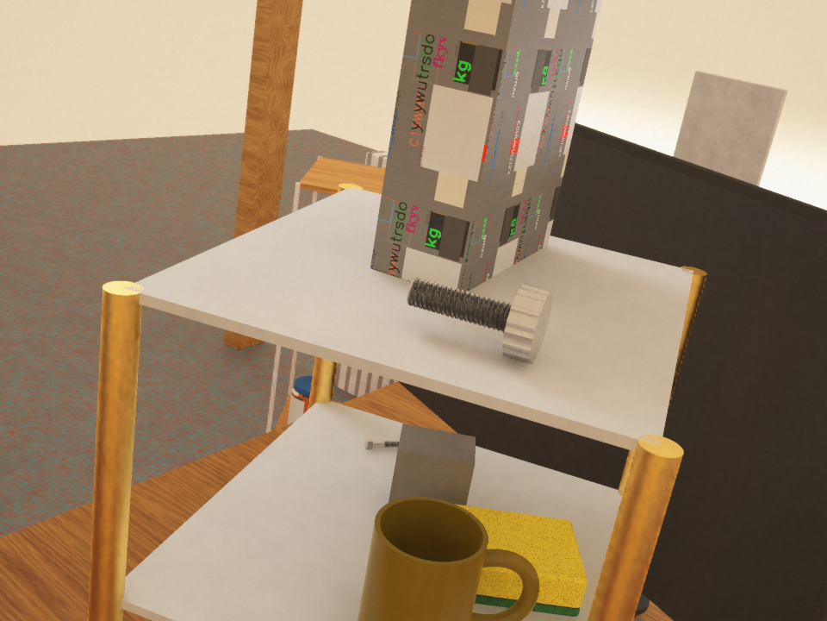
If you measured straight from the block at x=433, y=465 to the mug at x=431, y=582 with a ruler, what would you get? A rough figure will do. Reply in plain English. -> Straight line: 16 cm.
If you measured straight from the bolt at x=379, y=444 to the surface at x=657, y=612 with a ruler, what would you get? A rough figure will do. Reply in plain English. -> Straight line: 39 cm.
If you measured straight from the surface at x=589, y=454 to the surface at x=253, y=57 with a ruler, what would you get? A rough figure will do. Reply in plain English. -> Straight line: 219 cm.
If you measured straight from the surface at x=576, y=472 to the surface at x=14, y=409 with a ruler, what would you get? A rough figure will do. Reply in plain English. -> Straight line: 203 cm.
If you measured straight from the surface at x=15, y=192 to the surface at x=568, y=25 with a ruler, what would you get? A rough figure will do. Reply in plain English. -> Straight line: 420 cm.
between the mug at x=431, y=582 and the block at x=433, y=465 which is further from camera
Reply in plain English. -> The block is the more distant one.
